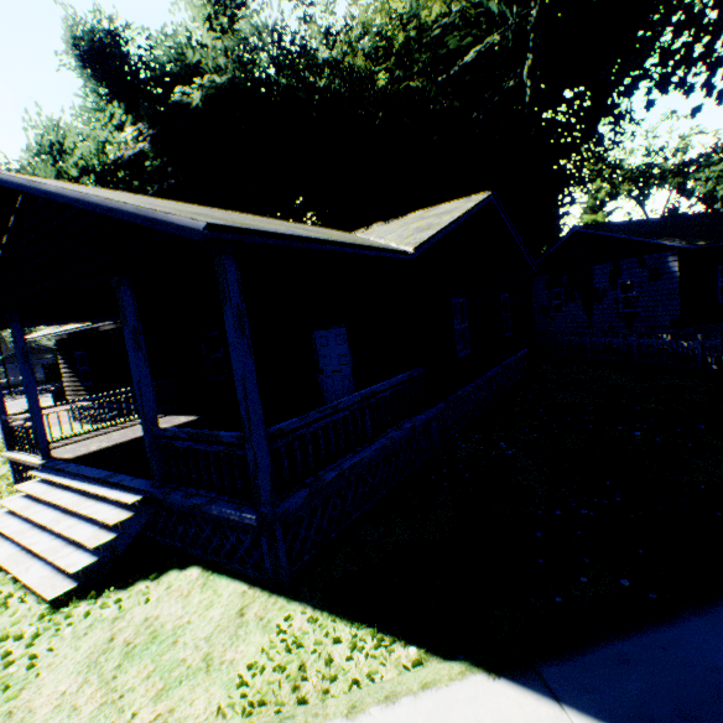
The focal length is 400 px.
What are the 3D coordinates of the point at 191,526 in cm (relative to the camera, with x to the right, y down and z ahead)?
(-312, 303, 733)

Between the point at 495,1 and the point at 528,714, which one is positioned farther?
the point at 495,1

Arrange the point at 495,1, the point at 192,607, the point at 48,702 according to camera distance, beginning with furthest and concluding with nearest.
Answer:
1. the point at 495,1
2. the point at 192,607
3. the point at 48,702

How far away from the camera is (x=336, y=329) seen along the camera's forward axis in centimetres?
1030

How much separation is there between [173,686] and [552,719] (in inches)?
138

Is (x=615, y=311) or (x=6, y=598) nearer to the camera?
(x=6, y=598)

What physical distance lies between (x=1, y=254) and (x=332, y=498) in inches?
349

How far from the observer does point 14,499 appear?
840cm

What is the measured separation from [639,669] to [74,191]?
26.2ft

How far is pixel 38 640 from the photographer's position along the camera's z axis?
491 cm

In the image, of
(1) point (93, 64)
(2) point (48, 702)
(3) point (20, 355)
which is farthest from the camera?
(1) point (93, 64)

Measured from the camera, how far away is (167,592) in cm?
549

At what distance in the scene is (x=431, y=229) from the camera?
29.3 ft

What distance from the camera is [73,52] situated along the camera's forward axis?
2062 centimetres

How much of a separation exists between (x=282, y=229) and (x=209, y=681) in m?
5.34

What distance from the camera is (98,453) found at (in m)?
9.58

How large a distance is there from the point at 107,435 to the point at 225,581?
26.9ft

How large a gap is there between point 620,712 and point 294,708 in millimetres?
2674

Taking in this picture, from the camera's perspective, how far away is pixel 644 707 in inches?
120

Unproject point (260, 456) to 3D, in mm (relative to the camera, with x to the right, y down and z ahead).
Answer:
(-1263, 1187, 5002)

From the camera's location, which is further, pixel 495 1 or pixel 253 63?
pixel 253 63

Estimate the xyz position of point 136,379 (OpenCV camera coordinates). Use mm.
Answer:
(-3542, 280, 6304)

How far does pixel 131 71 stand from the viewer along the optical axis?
20700 millimetres
